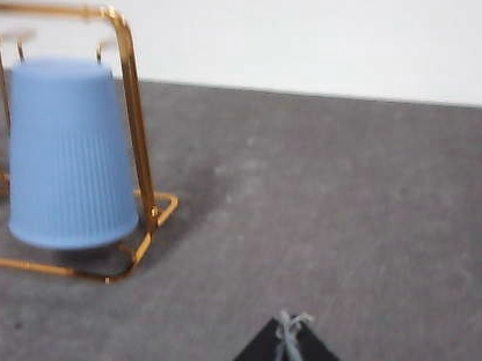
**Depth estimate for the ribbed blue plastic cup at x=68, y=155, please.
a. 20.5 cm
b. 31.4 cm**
b.

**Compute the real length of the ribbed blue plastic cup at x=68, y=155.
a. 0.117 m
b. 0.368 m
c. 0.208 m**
a.

